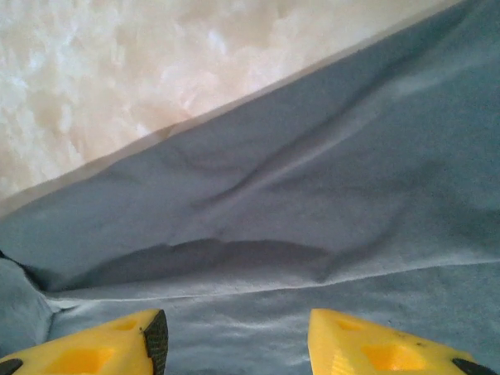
Straight-line range from the fingertips to the grey cloth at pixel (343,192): 125 mm.
